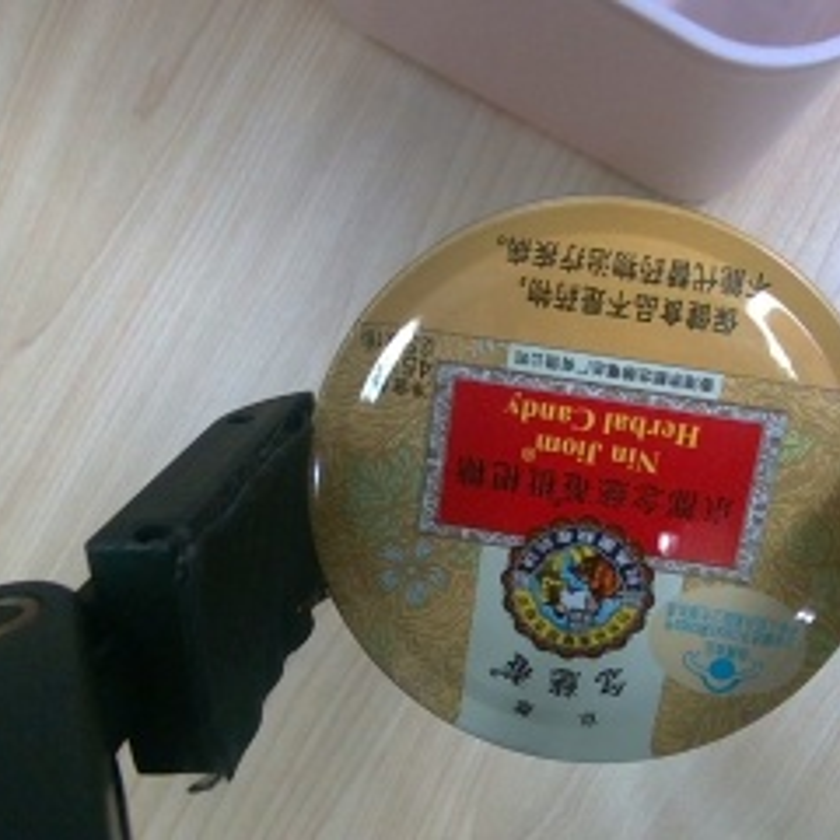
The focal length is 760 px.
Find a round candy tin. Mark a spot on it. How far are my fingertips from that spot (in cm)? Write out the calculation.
Where the fingertips would meet: at (586, 471), depth ~ 11.4 cm
Round candy tin: at (607, 439), depth ~ 8.6 cm
Ahead = object depth - fingertip depth = 8.6 - 11.4 = -2.8 cm
Right of the fingertips ~ 0.0 cm
Down from the fingertips ~ -0.5 cm
Distance = sqrt(ahead**2 + right**2 + down**2) = sqrt((-2.8)**2 + 0.0**2 + (-0.5)**2) = 2.8 cm
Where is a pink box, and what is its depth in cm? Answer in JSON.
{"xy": [666, 82], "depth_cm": 15.8}
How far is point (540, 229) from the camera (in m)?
0.084
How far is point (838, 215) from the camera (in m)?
0.236
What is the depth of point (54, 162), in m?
0.261
